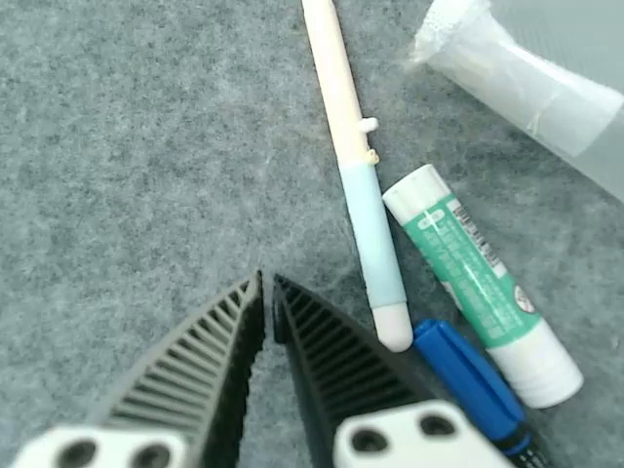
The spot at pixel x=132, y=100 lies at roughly 16.4 cm from the camera.
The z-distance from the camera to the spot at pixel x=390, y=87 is 16.8 cm.
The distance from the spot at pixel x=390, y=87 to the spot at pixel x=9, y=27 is 15.0 cm.
